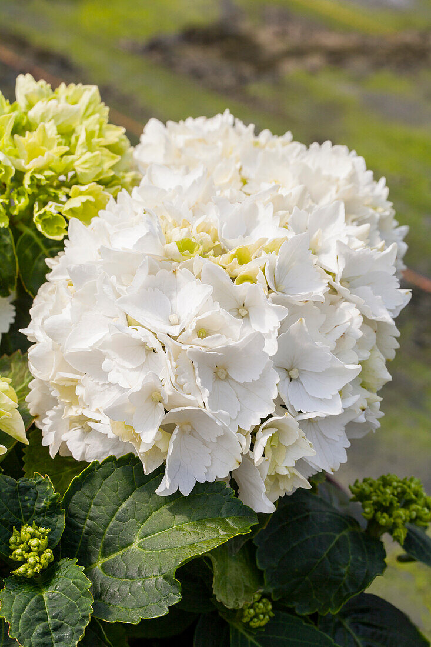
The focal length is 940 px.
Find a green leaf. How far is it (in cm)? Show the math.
Pixel: (143, 534)
Edge pixels: (63, 553), (248, 509)
Size in pixels = √((248 − 63)² + (553 − 509)²) = 190 px
True size ≈ 8.4 cm
Depth = focal length × true size ÷ size in pixels = 940 × 8.4 ÷ 190 = 41.6 cm
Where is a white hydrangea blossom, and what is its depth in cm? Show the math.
Pixel: (223, 312)
Edge pixels: (74, 454), (371, 173)
Size in pixels = √((371 − 74)² + (454 − 173)²) = 409 px
True size ≈ 18.3 cm
Depth = focal length × true size ÷ size in pixels = 940 × 18.3 ÷ 409 = 42.1 cm
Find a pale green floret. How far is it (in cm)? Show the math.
Pixel: (30, 550)
Edge pixels: (30, 577), (33, 522)
Size in pixels = √((33 − 30)² + (577 − 522)²) = 55 px
True size ≈ 2.4 cm
Depth = focal length × true size ÷ size in pixels = 940 × 2.4 ÷ 55 = 41.0 cm
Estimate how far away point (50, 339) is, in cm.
42.7
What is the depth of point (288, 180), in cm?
49.7
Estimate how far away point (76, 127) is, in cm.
50.2
